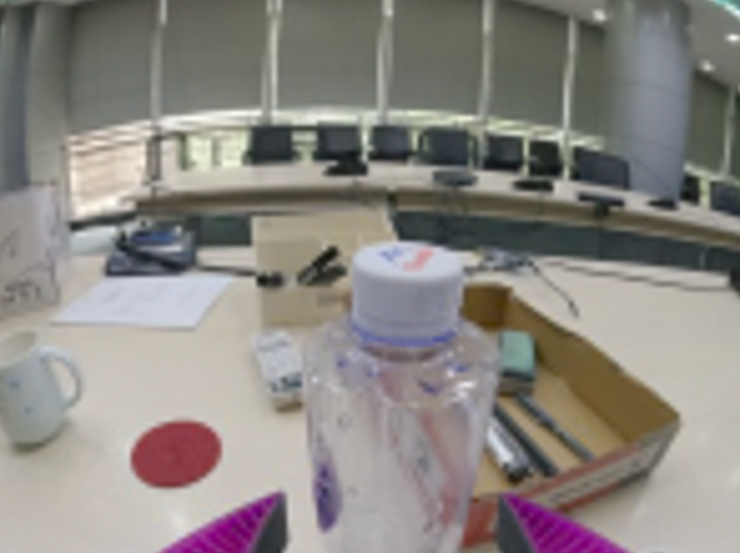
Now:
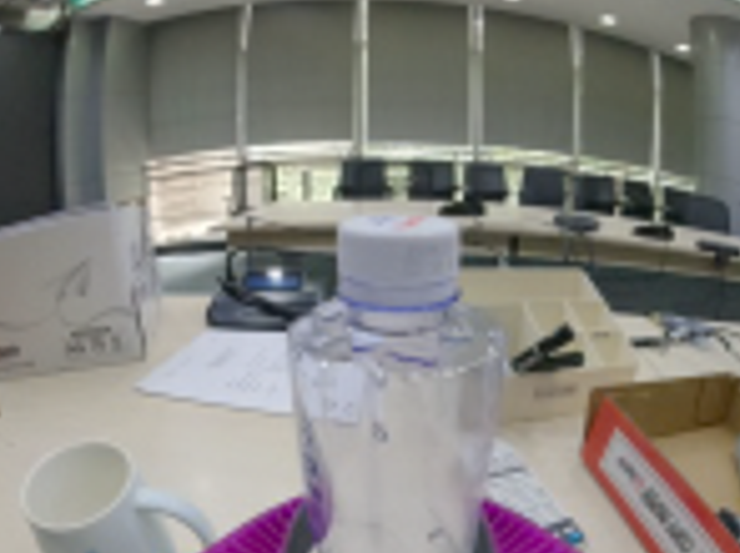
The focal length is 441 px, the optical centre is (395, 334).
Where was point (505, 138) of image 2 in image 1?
[413, 101]
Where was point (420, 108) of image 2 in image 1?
[328, 74]
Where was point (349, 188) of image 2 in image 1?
[258, 153]
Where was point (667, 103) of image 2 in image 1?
[580, 67]
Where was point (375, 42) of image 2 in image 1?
[287, 13]
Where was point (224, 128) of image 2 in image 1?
[139, 101]
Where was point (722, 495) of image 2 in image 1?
hidden
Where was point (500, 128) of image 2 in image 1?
[408, 92]
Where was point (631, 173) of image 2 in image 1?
[538, 133]
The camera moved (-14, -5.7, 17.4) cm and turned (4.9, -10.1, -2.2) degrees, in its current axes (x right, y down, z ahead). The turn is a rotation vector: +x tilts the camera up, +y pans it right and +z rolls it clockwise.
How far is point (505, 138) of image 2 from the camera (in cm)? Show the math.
Same point in image 1: (413, 101)
Lens distortion: too large to triangulate
Depth ≈ 486.6 cm
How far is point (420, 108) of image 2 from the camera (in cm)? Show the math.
Same point in image 1: (328, 74)
Lens distortion: too large to triangulate
Depth ≈ 465.0 cm
